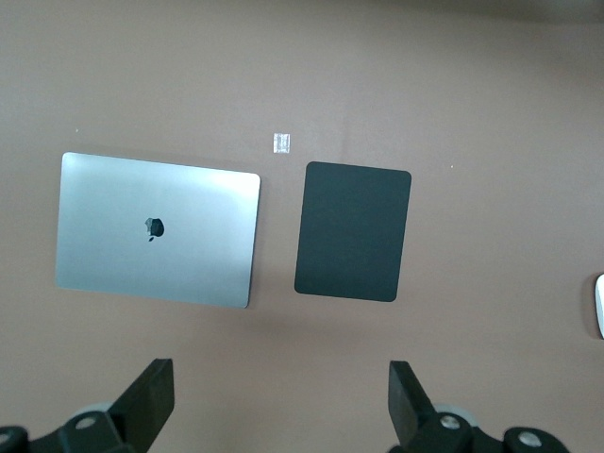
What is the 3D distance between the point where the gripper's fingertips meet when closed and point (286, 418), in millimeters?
501

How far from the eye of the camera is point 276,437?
23.72 inches

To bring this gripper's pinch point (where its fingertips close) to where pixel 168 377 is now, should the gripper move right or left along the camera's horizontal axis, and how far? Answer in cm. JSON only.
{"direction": "left", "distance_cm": 4.5}

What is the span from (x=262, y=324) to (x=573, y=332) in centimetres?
50.3

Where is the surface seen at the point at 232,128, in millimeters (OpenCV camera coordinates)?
(-111, -156, 559)

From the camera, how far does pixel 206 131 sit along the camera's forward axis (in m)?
0.559

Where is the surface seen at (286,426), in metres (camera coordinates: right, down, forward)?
(-0.031, 0.323, 0.601)

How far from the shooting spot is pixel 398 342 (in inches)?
23.16

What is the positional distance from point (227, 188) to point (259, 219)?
6.7 centimetres

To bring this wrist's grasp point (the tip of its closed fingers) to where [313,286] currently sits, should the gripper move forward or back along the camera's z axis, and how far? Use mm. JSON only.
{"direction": "forward", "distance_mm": 416}

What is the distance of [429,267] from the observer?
57.8cm

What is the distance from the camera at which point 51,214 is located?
1.870 feet

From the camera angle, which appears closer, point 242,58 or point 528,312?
point 242,58

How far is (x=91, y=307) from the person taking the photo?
58.3 centimetres

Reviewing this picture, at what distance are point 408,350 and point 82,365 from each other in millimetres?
530

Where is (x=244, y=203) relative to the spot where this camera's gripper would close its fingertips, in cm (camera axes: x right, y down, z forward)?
(-8.2, -10.4, 39.8)

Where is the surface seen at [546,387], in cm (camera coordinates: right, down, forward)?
(39.8, 25.8, 59.6)

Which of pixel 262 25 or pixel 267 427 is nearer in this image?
pixel 262 25

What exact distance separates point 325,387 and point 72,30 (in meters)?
0.677

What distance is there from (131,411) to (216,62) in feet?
1.772

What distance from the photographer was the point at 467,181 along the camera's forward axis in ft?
1.858

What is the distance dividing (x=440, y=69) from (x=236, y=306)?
1.578 feet

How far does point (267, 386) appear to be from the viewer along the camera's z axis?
0.595 m

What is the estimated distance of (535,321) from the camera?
0.586 metres
